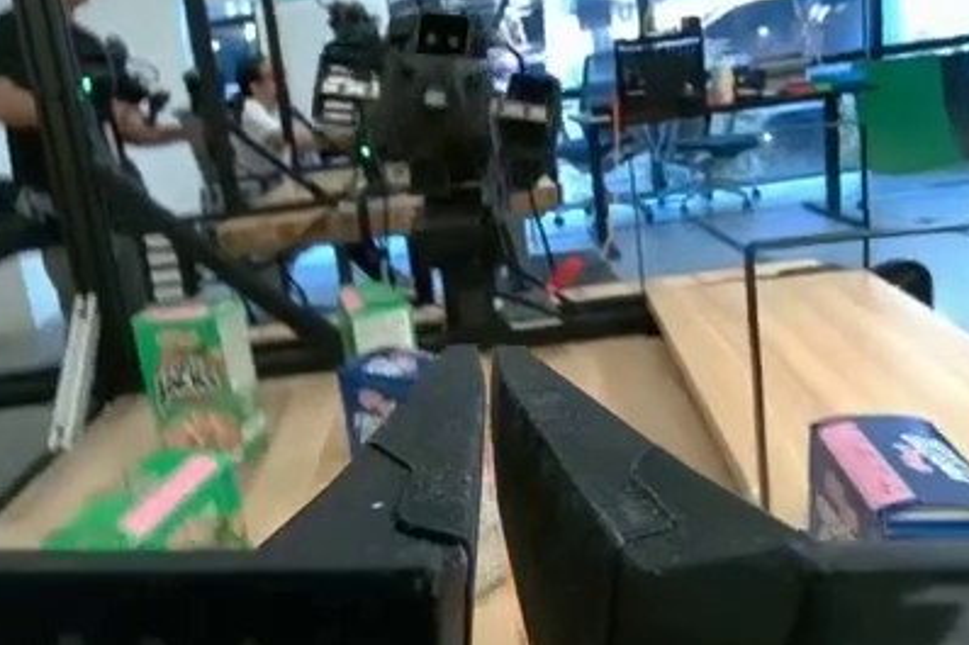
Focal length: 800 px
State whether the green box at column 176, row 505 appears left or right of the gripper.
Left, that's it.

how far r the fingers from the blue box at column 897, row 490
Looks like 0.189 m.

How far must the end effector move forward until its tips are level with the green box at column 176, row 505?
That'd be 0.155 m.

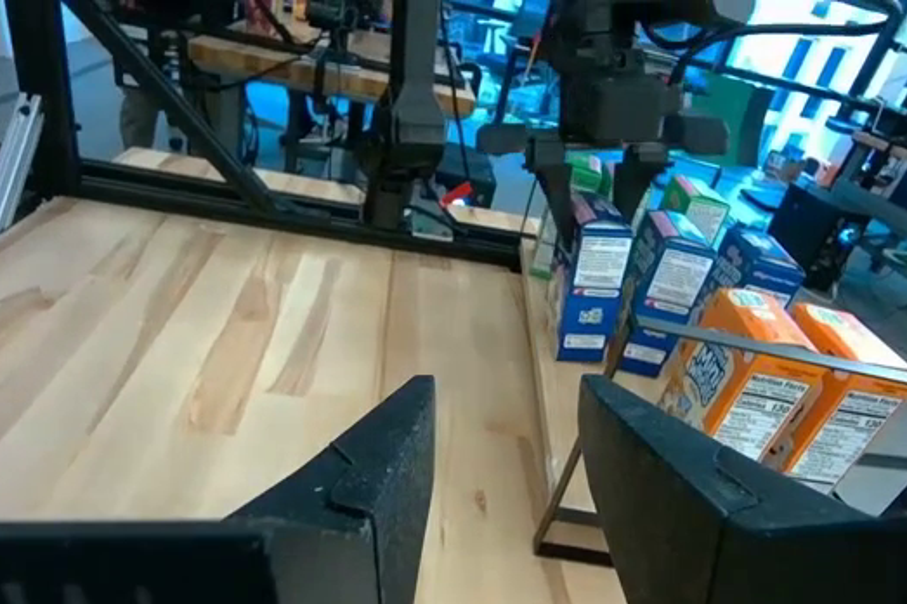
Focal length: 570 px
State whether the orange box at column 737, row 391 appears left or right of the gripper.
Right, that's it.

how far r the fingers from the blue box at column 587, row 271
Looks like 0.334 m.

How far must the end effector move forward until its tips are level with the orange box at column 737, row 391?
That'd be 0.192 m.

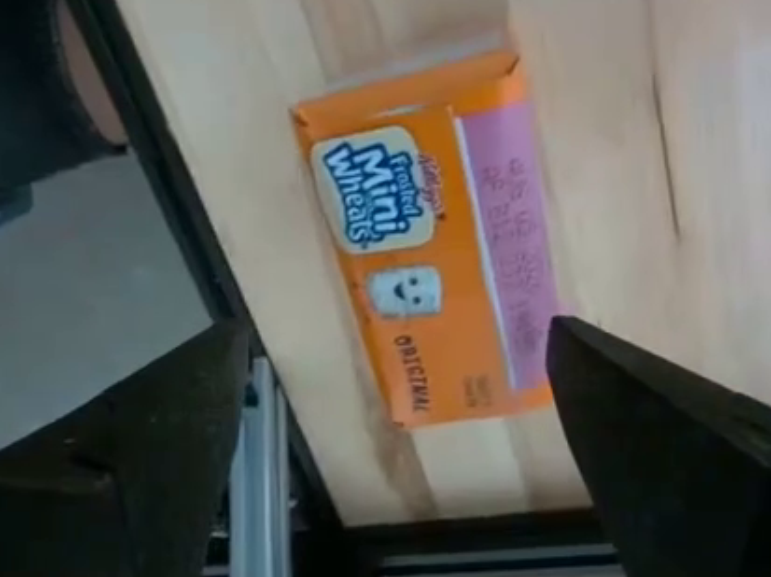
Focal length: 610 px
how far r the fingers from the orange box at column 419, row 140
Looks like 0.037 m.

